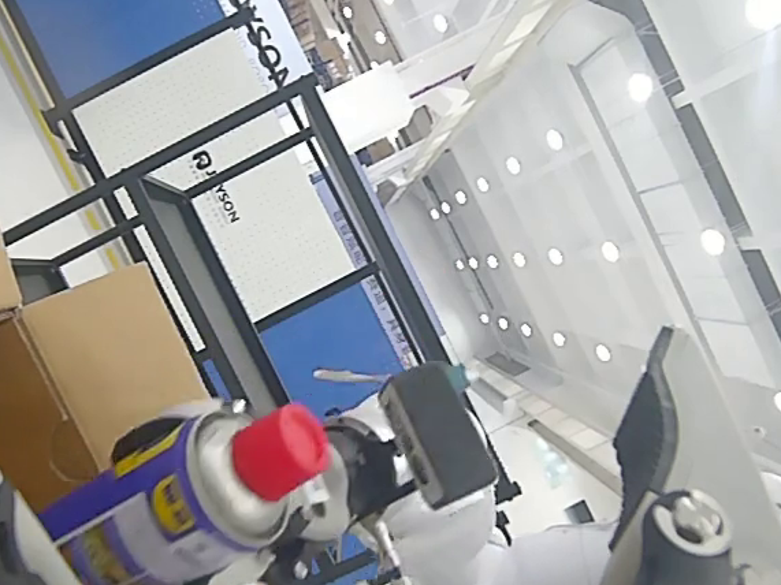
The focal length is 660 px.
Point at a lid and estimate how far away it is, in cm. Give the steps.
Pixel: (276, 453)
Edge pixels: (260, 419), (302, 484)
Size in pixels = sqrt((302 - 260)**2 + (484 - 419)**2) = 77 px
Physical size ~ 3.0 cm
Distance from the camera = focal length * physical size / size in pixels = 660 * 3.0 / 77 = 25.7 cm
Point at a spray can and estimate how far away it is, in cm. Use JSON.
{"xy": [197, 498], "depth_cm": 23.7}
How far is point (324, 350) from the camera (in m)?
3.272
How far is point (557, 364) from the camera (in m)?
7.201
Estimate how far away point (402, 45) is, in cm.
684.9
